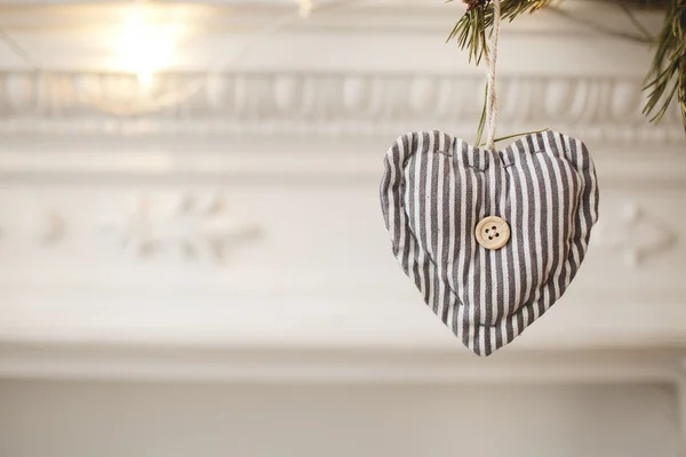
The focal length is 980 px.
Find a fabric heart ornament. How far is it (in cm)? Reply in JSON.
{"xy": [488, 227], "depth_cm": 42.9}
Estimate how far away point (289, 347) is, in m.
0.643
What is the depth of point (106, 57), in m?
0.630
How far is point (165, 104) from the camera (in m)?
0.638
